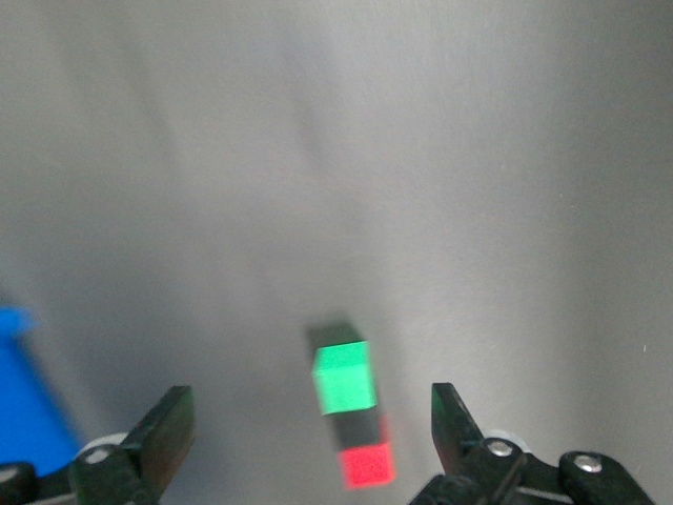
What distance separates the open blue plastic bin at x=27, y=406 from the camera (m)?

roughly 0.308 m

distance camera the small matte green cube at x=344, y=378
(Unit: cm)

roughly 28.1 cm

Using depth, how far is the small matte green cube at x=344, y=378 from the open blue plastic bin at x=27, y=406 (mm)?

roughly 245 mm

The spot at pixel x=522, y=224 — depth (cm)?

roughly 28.4 cm

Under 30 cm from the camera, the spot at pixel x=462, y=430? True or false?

true

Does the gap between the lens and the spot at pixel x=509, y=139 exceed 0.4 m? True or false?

false

